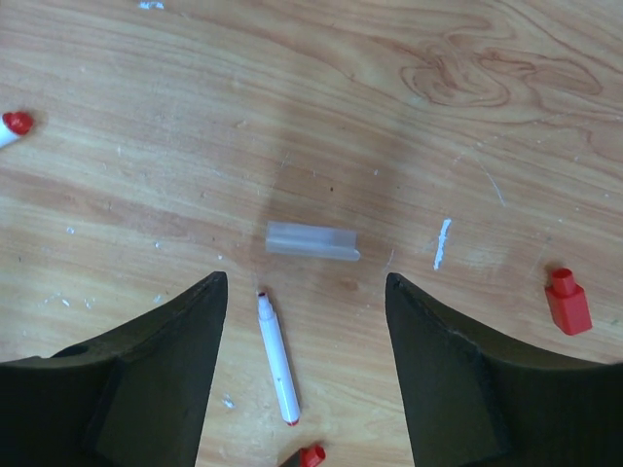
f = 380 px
Input: Test item: indicate whether the white pen located at (269, 325) is located left or right of the gripper.
Output: Left, as far as I can tell.
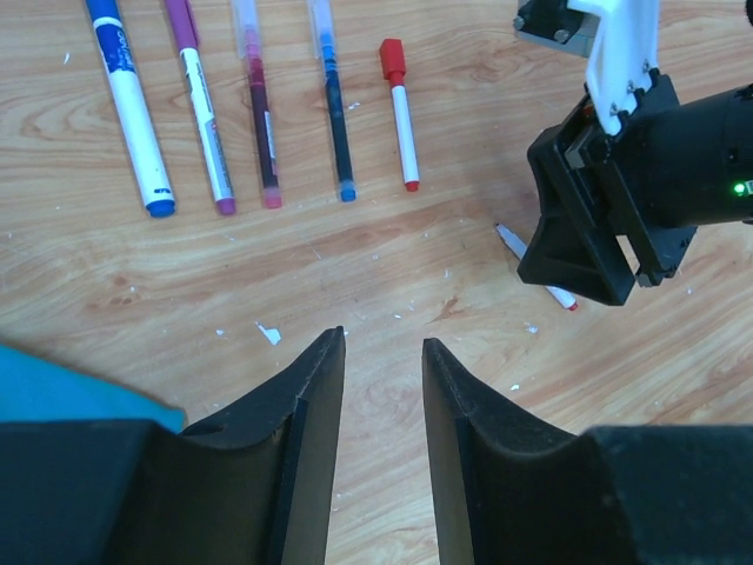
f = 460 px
Input: Test item: indicate whether the white pen located at (513, 241) is located left or right of the gripper.
Output: Right, as far as I can tell.
